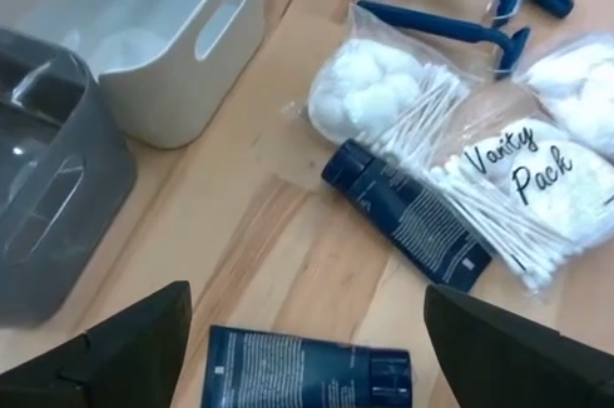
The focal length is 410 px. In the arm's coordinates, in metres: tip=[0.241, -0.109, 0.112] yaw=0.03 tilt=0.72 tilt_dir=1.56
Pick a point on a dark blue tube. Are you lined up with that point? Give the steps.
Dark blue tube: pixel (277, 374)
Where the gripper would land if it went straight down: (286, 339)
Error right in the image ≈ -0.005 m
Error up in the image ≈ -0.017 m
Image right, in the arm's axes = (cos(yaw), sin(yaw)) = (cos(0.03), sin(0.03)) = (1.000, 0.030)
Image up, in the arm's axes = (-sin(yaw), cos(yaw)) = (-0.030, 1.000)
Move = error right · image right + error up · image up = -0.005 · (1.000, 0.030) + (-0.017) · (-0.030, 1.000) = (-0.004, -0.017) m
Goal = tip + move = (0.241, -0.109) + (-0.004, -0.017) = (0.237, -0.126) m
Length of the move = √((-0.004)² + (-0.017)²) = 0.017 m
Lined up (within 0.02 m)? 0.017 < 0.02, so yes
